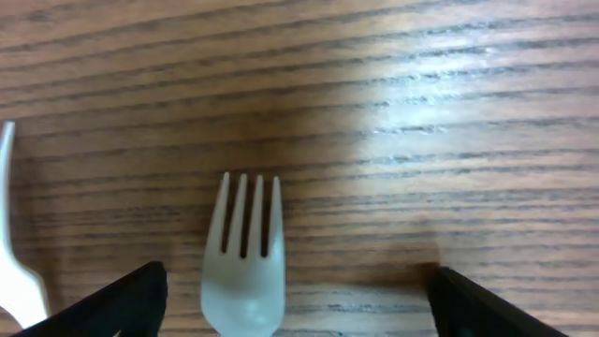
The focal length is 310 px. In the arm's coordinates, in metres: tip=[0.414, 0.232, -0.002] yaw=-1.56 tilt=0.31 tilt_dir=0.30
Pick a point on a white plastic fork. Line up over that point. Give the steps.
White plastic fork: at (241, 295)
Where the gripper would land: (299, 269)
Gap right in the picture ≈ -0.017 m
Gap up in the picture ≈ -0.004 m
Picture right, in the arm's axes = (cos(yaw), sin(yaw)) = (cos(-1.56), sin(-1.56)) = (0.011, -1.000)
Picture up, in the arm's axes = (-sin(yaw), cos(yaw)) = (1.000, 0.011)
Move = gap right × picture right + gap up × picture up = -0.017 × (0.011, -1.000) + (-0.004) × (1.000, 0.011) = (-0.004, 0.017) m
Target = tip + move = (0.414, 0.232) + (-0.004, 0.017) = (0.410, 0.249) m
Length of the move = √((-0.004)² + 0.017²) = 0.017 m
Lined up already (within 0.02 m)? 0.017 < 0.02, so yes
